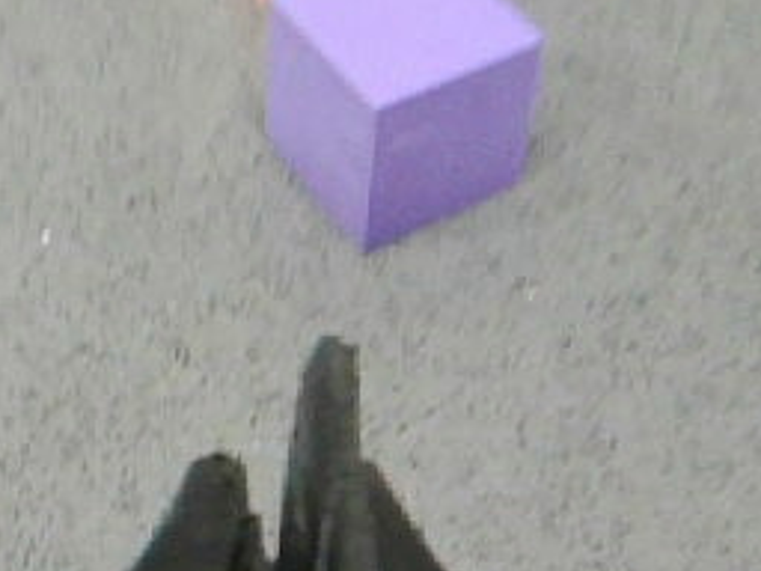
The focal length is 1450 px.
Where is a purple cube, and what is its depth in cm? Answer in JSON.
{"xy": [405, 63], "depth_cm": 41.2}
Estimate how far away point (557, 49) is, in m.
0.52
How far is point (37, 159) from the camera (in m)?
0.47
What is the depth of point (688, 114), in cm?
49.3
